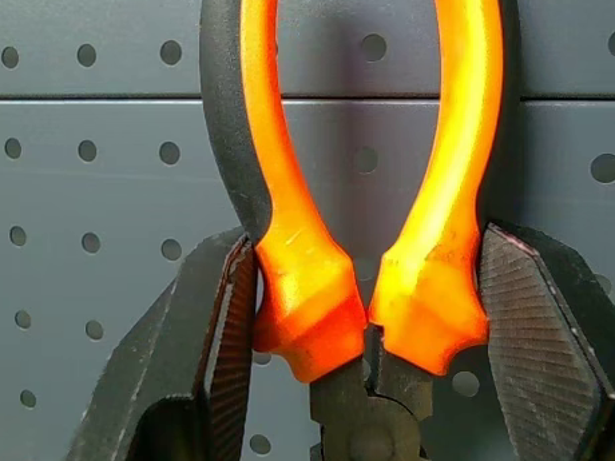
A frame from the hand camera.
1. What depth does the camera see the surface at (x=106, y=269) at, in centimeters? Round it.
16 centimeters
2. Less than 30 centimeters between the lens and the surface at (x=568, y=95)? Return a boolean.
true
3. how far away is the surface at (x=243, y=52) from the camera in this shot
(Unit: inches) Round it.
3 inches
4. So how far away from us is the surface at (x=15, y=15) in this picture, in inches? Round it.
6 inches
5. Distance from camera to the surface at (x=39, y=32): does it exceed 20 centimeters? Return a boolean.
false
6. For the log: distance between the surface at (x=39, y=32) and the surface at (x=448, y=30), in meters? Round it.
0.13 meters
